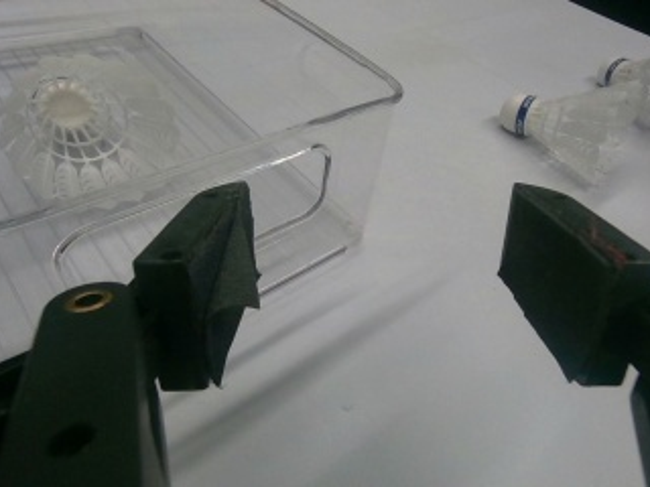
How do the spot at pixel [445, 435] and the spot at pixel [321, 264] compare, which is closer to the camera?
the spot at pixel [445, 435]

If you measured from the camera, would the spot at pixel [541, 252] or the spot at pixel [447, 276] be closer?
the spot at pixel [541, 252]

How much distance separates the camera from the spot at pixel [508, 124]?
11.5 inches

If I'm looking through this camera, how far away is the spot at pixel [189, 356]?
3.1 inches

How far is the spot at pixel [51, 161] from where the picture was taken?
8.7 inches

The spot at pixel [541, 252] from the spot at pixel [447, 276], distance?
4.4 inches

